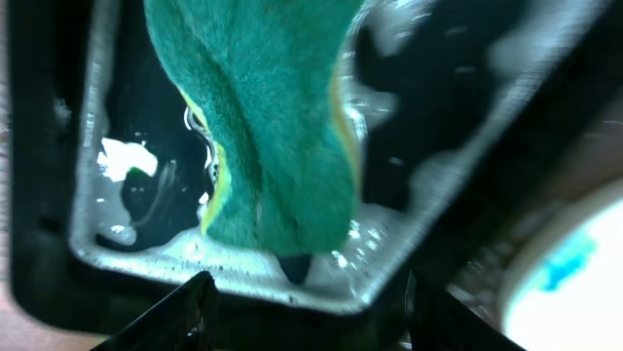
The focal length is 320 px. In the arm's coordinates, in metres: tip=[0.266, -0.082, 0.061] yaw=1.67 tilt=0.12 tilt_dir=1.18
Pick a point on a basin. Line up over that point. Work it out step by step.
Basin: pixel (97, 254)
Where the gripper would land: (295, 176)
Offset right in the picture ≈ -0.107 m
Offset up in the picture ≈ -0.043 m
Picture right, in the arm's axes = (cos(yaw), sin(yaw)) = (cos(1.67), sin(1.67)) = (-0.099, 0.995)
Picture up, in the arm's axes = (-sin(yaw), cos(yaw)) = (-0.995, -0.099)
Move = offset right × picture right + offset up × picture up = -0.107 × (-0.099, 0.995) + (-0.043) × (-0.995, -0.099) = (0.053, -0.102) m
Target = tip + move = (0.266, -0.082) + (0.053, -0.102) = (0.319, -0.184) m
Distance to move = √(0.053² + (-0.102)²) = 0.115 m
Lined up to begin with (within 0.02 m)? 0.115 ≥ 0.02, so no
